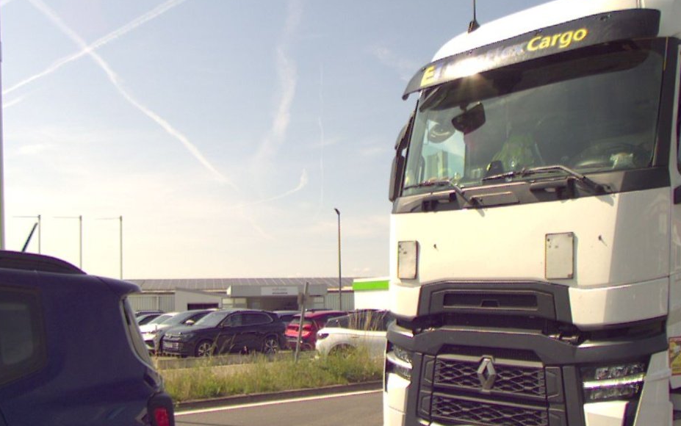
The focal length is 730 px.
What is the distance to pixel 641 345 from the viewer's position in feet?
15.5

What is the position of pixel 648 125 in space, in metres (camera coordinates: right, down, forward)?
(2.17, -0.58, 5.42)

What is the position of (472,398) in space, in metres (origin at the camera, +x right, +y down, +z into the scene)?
(1.00, 1.36, 5.51)

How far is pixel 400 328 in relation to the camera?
6.17 metres

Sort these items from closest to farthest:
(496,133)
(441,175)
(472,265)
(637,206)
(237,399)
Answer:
(637,206), (472,265), (441,175), (496,133), (237,399)

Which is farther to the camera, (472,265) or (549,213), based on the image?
(472,265)

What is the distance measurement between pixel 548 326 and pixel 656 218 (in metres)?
0.97

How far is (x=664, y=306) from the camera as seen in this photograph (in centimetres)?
481

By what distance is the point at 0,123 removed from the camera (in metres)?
9.89

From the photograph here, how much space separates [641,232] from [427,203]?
1.70 meters

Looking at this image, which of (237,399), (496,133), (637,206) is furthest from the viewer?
(237,399)

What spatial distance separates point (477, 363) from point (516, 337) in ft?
1.31

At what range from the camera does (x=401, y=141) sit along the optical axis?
6723 mm

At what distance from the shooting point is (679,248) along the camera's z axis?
4.87 metres

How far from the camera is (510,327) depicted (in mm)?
5352

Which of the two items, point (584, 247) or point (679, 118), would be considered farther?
point (679, 118)

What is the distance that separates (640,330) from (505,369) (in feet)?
3.18

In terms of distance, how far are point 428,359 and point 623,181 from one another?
200 centimetres

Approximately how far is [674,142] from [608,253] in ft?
2.60

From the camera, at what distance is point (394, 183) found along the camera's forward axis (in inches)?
267

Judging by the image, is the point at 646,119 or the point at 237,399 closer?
the point at 646,119

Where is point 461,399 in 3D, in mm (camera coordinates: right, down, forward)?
(944, 1397, 5632)

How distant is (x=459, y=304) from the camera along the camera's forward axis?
18.6ft
